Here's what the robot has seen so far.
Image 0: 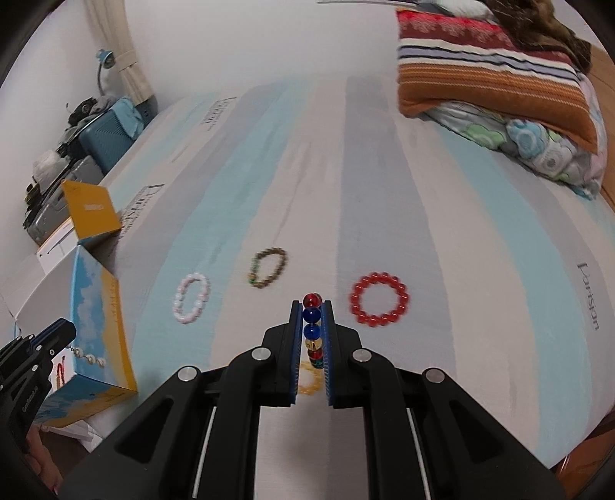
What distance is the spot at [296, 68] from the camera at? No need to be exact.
Estimated at 33 in.

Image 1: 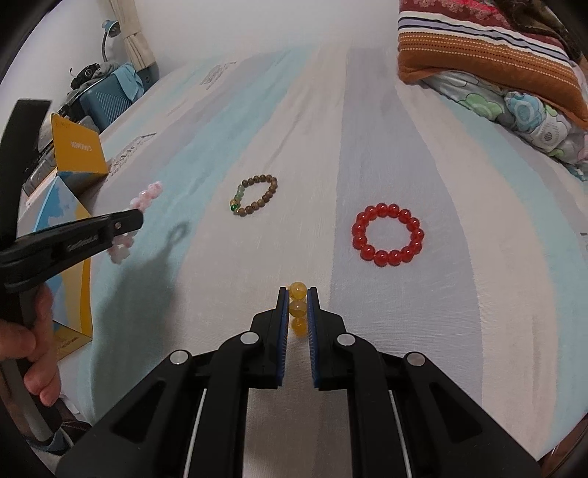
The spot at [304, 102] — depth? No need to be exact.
Around 17 in.

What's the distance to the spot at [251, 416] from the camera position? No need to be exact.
About 5 in from the camera.

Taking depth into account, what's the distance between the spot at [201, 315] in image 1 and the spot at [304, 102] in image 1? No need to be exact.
Around 18 in, point to point.

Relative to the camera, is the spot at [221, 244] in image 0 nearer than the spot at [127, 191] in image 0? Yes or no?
yes

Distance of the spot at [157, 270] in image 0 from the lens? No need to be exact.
It's about 14 in away.

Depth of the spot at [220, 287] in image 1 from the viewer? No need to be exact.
Roughly 8 in from the viewpoint.

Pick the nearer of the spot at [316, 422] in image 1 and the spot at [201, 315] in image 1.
That would be the spot at [316, 422] in image 1.

